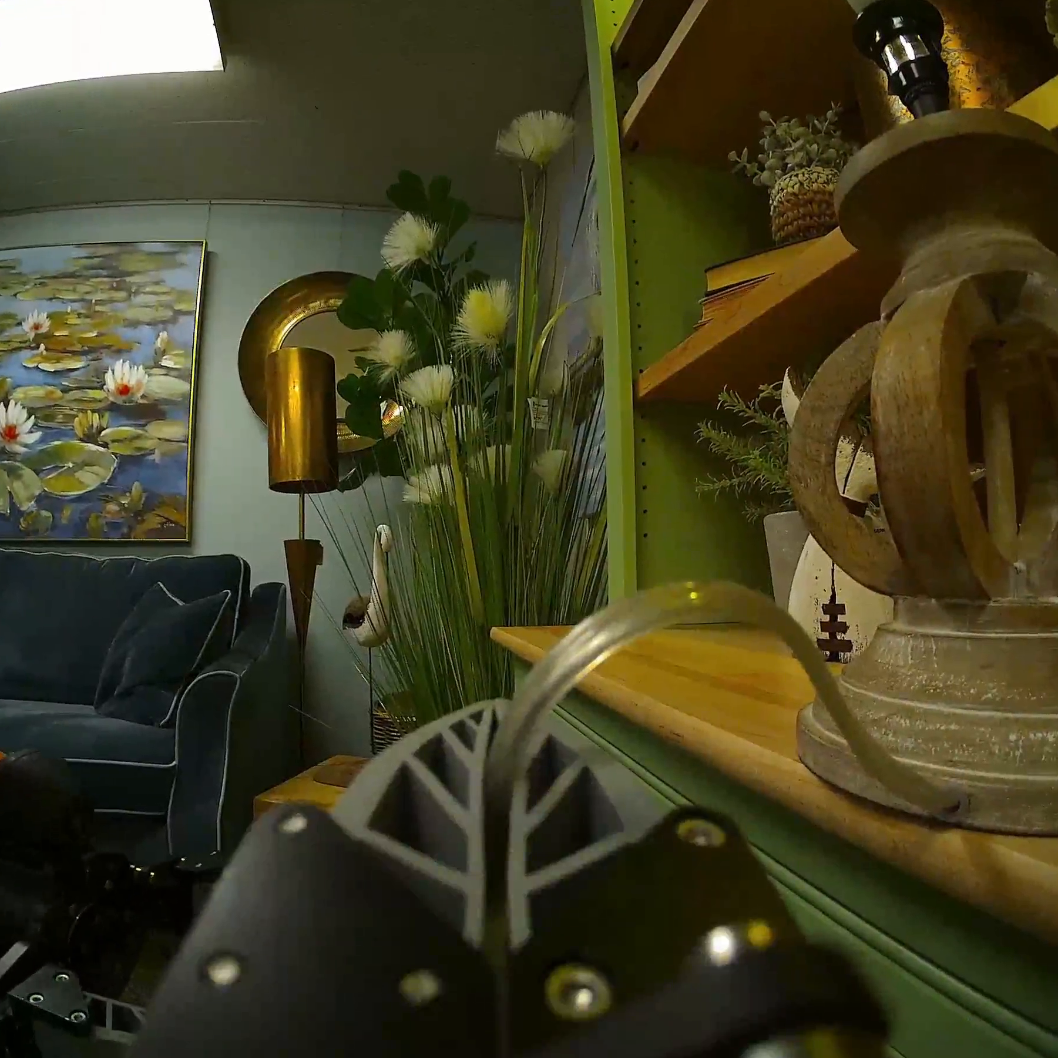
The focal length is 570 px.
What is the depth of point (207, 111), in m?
1.724
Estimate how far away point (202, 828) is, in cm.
113.8
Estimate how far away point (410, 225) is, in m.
1.196
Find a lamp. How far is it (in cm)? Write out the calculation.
Pixel: (297, 372)
Edges: (299, 347), (307, 630)
Size in pixels = √((307 - 299)² + (630 - 347)²) = 283 px
Physical size ≈ 88.3 cm
Distance from the camera = focal length × physical size / size in pixels = 570 × 88.3 / 283 = 177.8 cm
